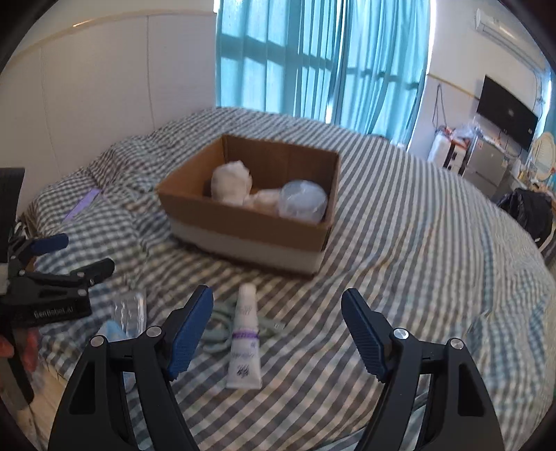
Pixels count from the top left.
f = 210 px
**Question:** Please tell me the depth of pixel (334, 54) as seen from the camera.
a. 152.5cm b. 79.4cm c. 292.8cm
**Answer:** a.

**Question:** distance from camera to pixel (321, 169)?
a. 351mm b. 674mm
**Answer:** a.

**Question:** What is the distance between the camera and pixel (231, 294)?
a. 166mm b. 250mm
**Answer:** b.

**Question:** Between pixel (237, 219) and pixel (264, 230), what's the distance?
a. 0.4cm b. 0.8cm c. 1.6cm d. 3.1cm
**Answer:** d.

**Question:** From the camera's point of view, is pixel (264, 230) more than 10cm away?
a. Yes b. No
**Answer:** a.

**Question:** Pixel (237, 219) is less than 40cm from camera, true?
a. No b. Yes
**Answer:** b.

